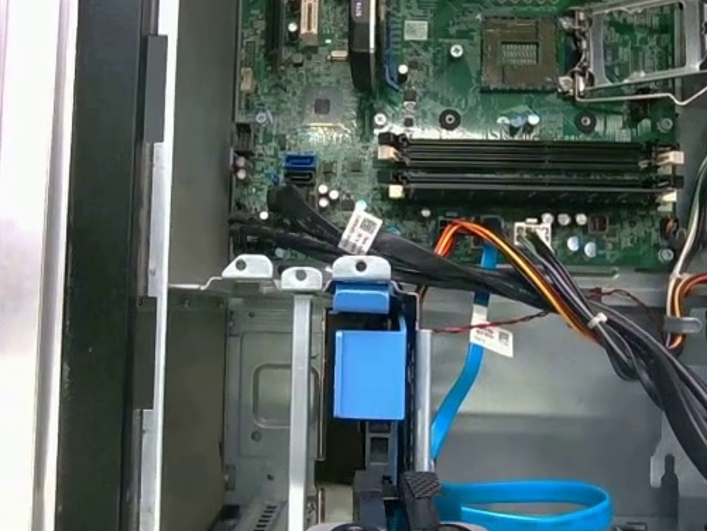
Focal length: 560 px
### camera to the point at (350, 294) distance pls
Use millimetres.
163

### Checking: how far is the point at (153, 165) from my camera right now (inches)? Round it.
6

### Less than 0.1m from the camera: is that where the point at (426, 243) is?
no

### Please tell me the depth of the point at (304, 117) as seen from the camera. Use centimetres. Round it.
32

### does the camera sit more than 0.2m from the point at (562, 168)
yes

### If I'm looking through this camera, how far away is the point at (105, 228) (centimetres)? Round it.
15

